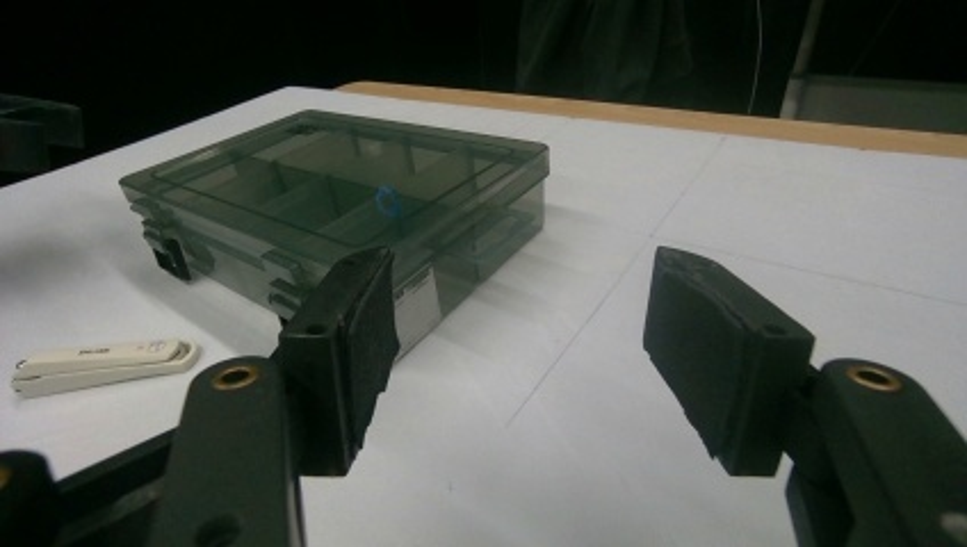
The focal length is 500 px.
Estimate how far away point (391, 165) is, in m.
0.29
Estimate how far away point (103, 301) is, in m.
0.26
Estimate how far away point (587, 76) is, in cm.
102.0
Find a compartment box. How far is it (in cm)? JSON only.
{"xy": [327, 185], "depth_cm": 26.3}
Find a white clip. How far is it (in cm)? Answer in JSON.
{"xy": [58, 370], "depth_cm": 20.2}
